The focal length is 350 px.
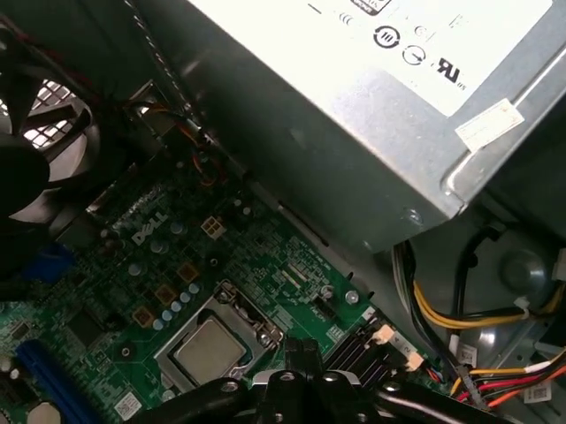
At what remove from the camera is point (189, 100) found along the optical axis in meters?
0.202

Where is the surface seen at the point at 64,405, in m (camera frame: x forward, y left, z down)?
(0.195, 0.124, 0.107)

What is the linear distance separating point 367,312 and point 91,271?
0.174m

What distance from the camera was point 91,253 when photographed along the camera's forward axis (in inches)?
8.78

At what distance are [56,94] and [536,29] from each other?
0.184 metres

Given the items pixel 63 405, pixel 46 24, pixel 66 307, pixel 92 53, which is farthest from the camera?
pixel 66 307

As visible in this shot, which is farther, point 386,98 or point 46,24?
point 46,24

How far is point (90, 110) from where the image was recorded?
141 millimetres

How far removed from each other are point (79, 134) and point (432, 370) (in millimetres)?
218

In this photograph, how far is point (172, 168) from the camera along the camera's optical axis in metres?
0.231

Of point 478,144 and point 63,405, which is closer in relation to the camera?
point 478,144

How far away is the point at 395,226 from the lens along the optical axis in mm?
108

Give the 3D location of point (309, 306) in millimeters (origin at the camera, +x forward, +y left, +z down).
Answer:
(212, -16, 55)

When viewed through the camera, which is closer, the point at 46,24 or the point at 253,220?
the point at 46,24

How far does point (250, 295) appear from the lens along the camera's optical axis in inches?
8.45

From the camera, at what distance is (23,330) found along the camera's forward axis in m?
0.214

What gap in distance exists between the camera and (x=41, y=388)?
207 millimetres

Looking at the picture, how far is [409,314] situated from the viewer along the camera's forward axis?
0.204m

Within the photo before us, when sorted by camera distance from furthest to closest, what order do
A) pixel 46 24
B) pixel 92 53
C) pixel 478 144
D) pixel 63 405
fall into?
pixel 63 405 > pixel 92 53 > pixel 46 24 > pixel 478 144

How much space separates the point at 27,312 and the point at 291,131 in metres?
0.212

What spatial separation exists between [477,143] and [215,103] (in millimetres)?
119

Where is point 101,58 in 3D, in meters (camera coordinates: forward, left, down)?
(0.161, 0.085, -0.074)

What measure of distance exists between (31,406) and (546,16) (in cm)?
29.3
